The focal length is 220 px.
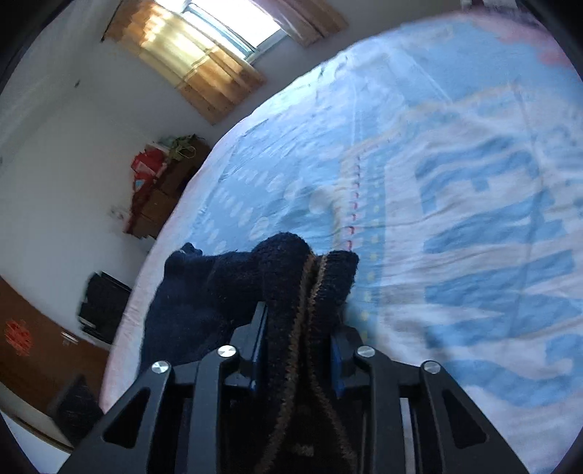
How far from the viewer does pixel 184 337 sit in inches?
5.20

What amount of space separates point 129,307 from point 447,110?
900 mm

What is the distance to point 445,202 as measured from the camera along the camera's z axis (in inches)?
4.39

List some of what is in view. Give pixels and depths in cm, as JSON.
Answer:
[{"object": "cluttered cabinet", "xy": [157, 189], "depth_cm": 167.8}, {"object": "sheet", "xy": [456, 218], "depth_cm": 10.3}]

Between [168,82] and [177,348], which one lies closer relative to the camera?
[177,348]

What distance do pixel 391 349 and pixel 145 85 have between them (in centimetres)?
281.0

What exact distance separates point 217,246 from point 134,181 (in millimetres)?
2394

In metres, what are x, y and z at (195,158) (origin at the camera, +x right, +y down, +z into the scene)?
(-1.018, -0.962, 2.033)

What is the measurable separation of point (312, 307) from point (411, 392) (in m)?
0.054

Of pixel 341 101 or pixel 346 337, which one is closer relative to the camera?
pixel 346 337

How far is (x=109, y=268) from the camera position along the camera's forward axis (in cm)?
166.6

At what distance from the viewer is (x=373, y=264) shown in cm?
13.2

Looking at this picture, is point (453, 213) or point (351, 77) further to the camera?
point (351, 77)

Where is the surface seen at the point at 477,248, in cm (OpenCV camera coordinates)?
(9.6, -0.1, 8.8)

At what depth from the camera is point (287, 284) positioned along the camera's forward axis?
0.317ft

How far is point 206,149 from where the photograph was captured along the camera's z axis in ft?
7.027

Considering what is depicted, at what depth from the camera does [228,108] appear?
5.571 ft

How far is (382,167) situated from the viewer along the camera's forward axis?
163 mm
